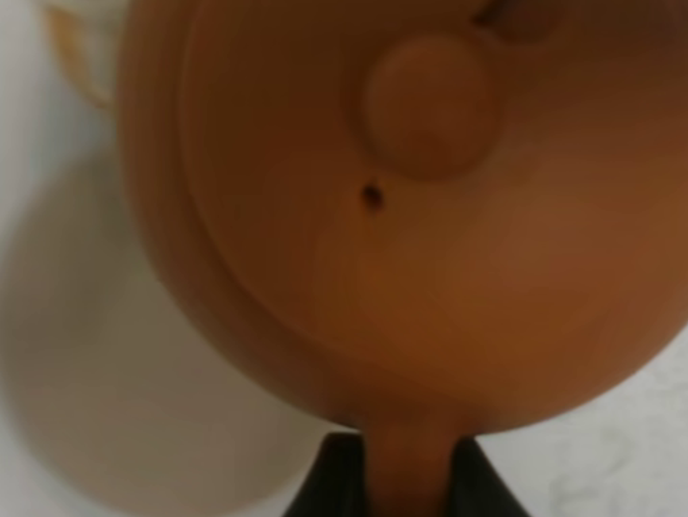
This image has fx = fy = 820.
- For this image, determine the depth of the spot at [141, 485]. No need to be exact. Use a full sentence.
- The distance between the lens and the spot at [141, 485] is 24 centimetres.
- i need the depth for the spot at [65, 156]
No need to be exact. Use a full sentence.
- Relative to the camera, the spot at [65, 156] sits at a depth of 24 centimetres.
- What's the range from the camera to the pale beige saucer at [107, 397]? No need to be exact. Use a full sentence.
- Relative to the camera, the pale beige saucer at [107, 397] sits at a depth of 24 centimetres.
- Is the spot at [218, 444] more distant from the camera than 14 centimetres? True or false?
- true
